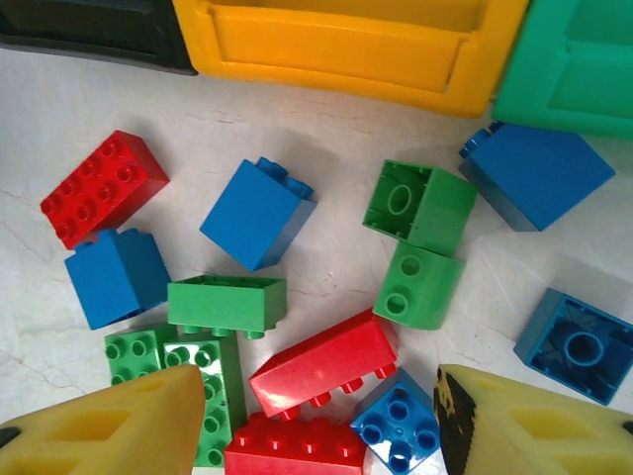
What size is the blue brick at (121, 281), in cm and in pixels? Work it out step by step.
True size ≈ 4.4 cm
Endpoints: (102, 232), (134, 315)
Size in the image = √((134 - 102)² + (315 - 232)²) = 89 px
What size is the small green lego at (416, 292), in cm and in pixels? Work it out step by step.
True size ≈ 3.1 cm
Endpoints: (404, 325), (432, 252)
Size in the image = √((432 - 404)² + (325 - 252)²) = 78 px
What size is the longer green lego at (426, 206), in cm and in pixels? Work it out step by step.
True size ≈ 4.1 cm
Endpoints: (375, 188), (466, 221)
Size in the image = √((466 - 375)² + (221 - 188)²) = 97 px
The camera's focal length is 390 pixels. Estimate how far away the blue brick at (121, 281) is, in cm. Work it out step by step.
Distance from the camera = focal length · true size / size in the image = 390 · 4.4 / 89 = 19.3 cm
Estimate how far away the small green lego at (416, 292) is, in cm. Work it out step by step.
Distance from the camera = focal length · true size / size in the image = 390 · 3.1 / 78 = 15.5 cm
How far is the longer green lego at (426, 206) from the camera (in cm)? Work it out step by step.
Distance from the camera = focal length · true size / size in the image = 390 · 4.1 / 97 = 16.5 cm
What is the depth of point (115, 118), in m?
0.220
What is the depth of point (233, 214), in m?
0.170
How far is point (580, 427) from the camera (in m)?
0.064
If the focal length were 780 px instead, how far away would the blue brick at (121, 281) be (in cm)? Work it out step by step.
Distance from the camera = focal length · true size / size in the image = 780 · 4.4 / 89 = 38.6 cm
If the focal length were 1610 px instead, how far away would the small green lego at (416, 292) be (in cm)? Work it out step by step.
Distance from the camera = focal length · true size / size in the image = 1610 · 3.1 / 78 = 64.0 cm
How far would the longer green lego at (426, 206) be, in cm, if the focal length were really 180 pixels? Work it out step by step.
Distance from the camera = focal length · true size / size in the image = 180 · 4.1 / 97 = 7.6 cm
